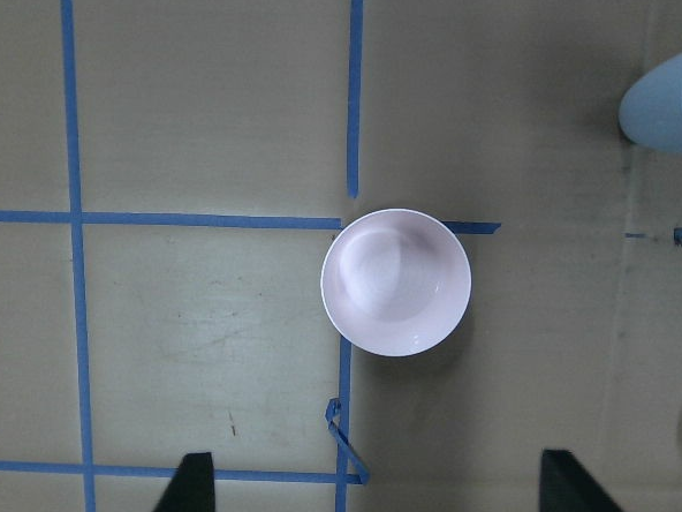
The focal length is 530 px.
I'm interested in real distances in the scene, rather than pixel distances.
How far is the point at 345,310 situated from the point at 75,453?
0.294m

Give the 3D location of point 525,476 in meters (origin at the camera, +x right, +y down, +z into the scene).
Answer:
(0.172, 0.206, 0.494)

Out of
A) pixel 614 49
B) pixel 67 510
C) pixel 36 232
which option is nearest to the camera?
pixel 614 49

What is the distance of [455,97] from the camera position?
1.458 feet

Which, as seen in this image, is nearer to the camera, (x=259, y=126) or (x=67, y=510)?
(x=259, y=126)

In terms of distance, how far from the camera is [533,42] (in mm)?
436

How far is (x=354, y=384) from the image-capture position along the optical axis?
484mm

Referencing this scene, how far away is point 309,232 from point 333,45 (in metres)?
0.156

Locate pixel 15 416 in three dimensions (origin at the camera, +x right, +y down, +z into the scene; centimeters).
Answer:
(-30.5, 15.0, 49.5)

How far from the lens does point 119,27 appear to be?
0.441 m

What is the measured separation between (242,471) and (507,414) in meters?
0.251

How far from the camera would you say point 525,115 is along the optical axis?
445 millimetres

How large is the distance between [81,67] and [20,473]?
1.247 ft

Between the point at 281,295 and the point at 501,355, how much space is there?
0.669 ft

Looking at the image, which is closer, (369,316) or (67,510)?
(369,316)

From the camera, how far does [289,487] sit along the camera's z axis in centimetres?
50.0

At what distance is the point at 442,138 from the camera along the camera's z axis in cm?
45.0

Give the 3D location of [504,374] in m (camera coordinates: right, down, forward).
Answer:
(0.147, 0.106, 0.479)

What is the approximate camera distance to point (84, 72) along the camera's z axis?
1.468 feet

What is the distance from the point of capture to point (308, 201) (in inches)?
18.11

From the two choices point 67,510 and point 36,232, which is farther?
point 67,510

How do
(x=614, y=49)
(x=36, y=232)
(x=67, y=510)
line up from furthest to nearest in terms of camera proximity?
1. (x=67, y=510)
2. (x=36, y=232)
3. (x=614, y=49)

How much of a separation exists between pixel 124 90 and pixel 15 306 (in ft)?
0.714
